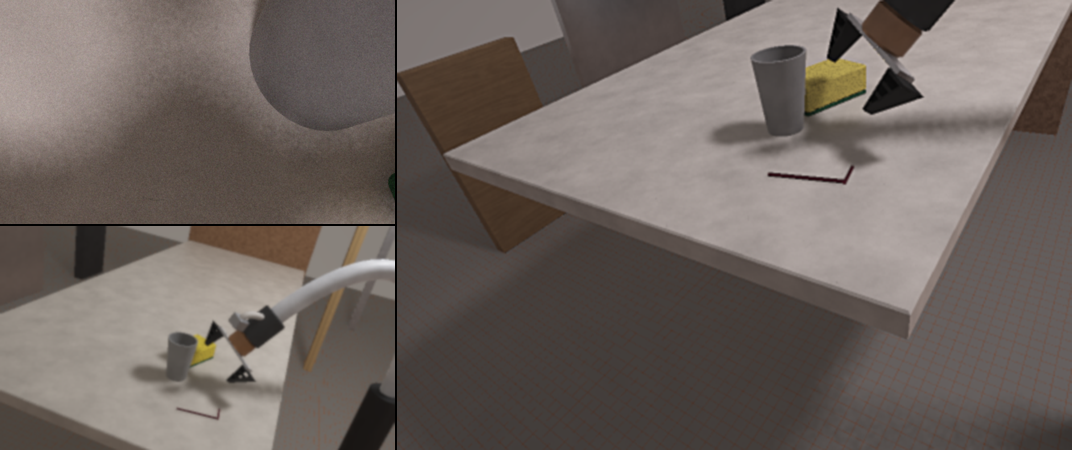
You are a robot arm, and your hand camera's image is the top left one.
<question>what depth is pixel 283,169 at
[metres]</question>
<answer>0.170 m</answer>
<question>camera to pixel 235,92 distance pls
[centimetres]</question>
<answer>17.3 cm</answer>
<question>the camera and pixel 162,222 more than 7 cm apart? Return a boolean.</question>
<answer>true</answer>
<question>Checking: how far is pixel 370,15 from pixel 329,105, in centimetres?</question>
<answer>4.6 cm</answer>
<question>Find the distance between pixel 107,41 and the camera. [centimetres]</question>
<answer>16.9 cm</answer>
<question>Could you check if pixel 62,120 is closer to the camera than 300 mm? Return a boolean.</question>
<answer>true</answer>
